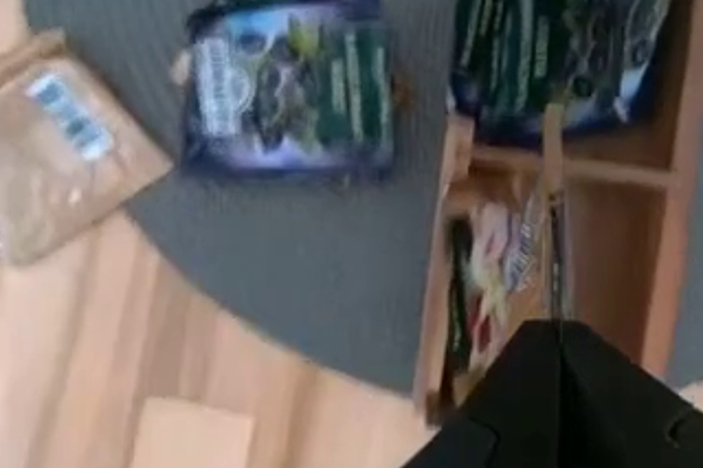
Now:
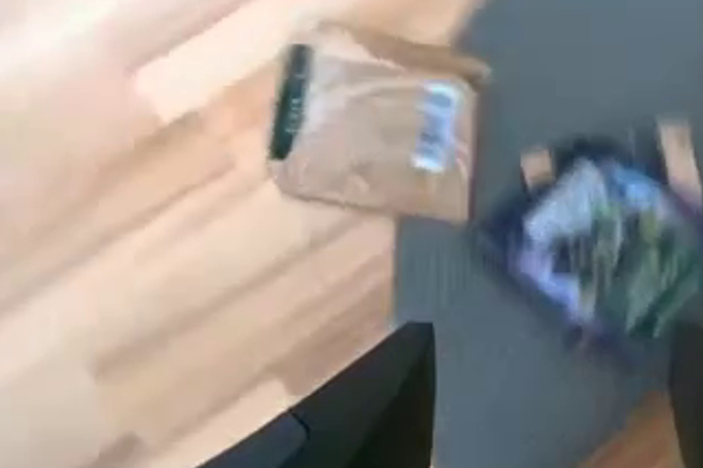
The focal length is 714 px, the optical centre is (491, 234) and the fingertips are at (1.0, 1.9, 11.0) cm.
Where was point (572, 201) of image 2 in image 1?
[220, 78]
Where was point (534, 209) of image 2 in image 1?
[201, 111]
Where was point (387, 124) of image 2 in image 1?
[36, 147]
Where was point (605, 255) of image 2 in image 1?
[289, 97]
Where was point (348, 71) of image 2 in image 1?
out of view
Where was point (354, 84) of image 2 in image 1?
out of view
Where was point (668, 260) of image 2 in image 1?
[349, 55]
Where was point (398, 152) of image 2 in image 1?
[67, 160]
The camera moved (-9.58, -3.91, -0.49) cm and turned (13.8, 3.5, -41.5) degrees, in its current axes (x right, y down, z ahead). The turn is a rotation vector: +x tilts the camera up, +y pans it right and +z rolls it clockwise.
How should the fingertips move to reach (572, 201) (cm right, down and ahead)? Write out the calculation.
Match in image 1: (220, 78)
Lens distortion: small
Corrected for the turn = (220, 78) rotated by (-13.8, -3.5, 41.5) degrees = (297, 87)
Shift in x = 297 - 572 = -275 px
Pixels from centre = 297 - 491 = -194 px
Depth = (focal length × move right - pixels from centre × move ahead) / shift = (714 × (-9.58) - (-194) × (-0.49)) / (-275) = (-6840.12 - 95.06) / (-275) = -6935.18 / (-275) = 25.2 cm
Right of the camera = (x - centre x) × depth / focal length = (572 - 491) × 25.2 / 714 = 2.9 cm
Down from the camera = (y - centre y) × depth / focal length = (201 - 234) × 25.2 / 714 = -1.2 cm
From the fingertips = (right, down, depth) - fingertips = (2.9, -1.2, 25.2) - (1.0, 1.9, 11.0) = (1.9, -3.1, 14.2) cm
Between the fingers? no
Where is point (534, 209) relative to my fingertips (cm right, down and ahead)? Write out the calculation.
Match in image 1: (201, 111)
Lens distortion: small
Corrected for the turn = (201, 111) rotated by (-13.8, -3.5, 41.5) degrees = (260, 97)
Shift in x = 260 - 534 = -274 px
Pixels from centre = 260 - 491 = -231 px
Depth = (focal length × move right - pixels from centre × move ahead) / shift = (714 × (-9.58) - (-231) × (-0.49)) / (-274) = (-6840.12 - 113.19) / (-274) = -6953.31 / (-274) = 25.4 cm
Right of the camera = (x - centre x) × depth / focal length = (534 - 491) × 25.4 / 714 = 1.5 cm
Down from the camera = (y - centre y) × depth / focal length = (209 - 234) × 25.4 / 714 = -0.9 cm
From the fingertips = (right, down, depth) - fingertips = (1.5, -0.9, 25.4) - (1.0, 1.9, 11.0) = (0.5, -2.8, 14.4) cm
Between the fingers? no
